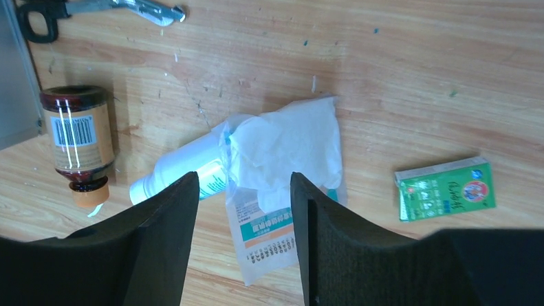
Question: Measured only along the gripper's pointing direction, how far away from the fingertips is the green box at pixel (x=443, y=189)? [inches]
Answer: 0.8 in from the fingertips.

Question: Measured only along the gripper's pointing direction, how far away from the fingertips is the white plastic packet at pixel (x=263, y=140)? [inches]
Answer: 1.5 in from the fingertips.

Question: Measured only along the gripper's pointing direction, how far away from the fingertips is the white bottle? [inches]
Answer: 1.7 in from the fingertips.

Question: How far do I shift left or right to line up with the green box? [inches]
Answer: 5.2 in right.

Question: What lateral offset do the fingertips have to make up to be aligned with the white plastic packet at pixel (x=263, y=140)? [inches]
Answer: Best guess: 0.4 in right.

